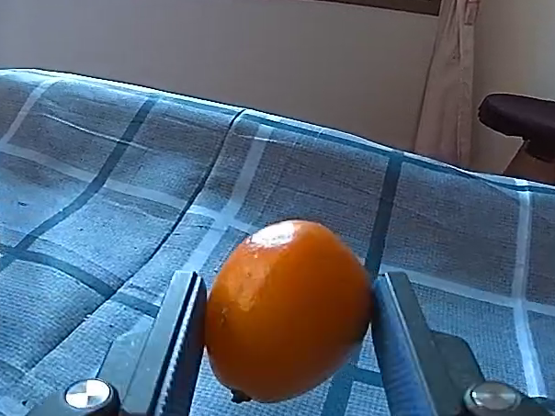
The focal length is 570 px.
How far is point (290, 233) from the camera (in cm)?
11.9
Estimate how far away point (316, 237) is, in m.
0.117
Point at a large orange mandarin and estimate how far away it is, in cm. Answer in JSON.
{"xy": [290, 294], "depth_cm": 10.8}
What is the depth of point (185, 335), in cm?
9.9
